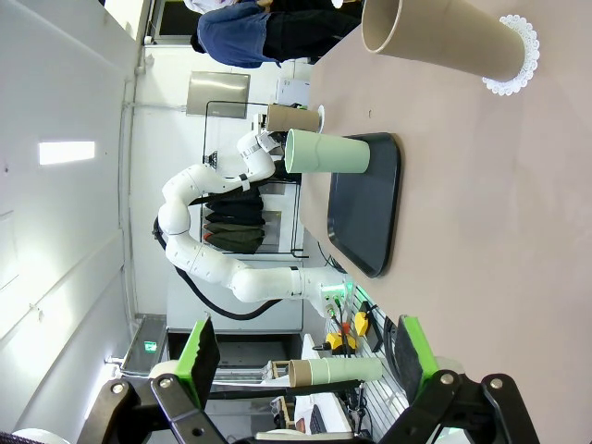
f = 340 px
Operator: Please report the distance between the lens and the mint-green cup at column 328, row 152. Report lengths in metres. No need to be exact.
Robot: I'd say 0.62 m.
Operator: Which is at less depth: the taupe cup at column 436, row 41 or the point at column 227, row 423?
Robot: Going with the taupe cup at column 436, row 41.
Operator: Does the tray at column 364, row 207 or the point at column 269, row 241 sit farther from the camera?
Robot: the point at column 269, row 241
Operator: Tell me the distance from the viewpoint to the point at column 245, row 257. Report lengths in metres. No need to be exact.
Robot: Its depth is about 4.58 m.
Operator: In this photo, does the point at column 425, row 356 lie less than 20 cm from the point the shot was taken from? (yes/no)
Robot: yes
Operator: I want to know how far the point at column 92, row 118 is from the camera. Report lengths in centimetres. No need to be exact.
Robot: About 256 cm from the camera.
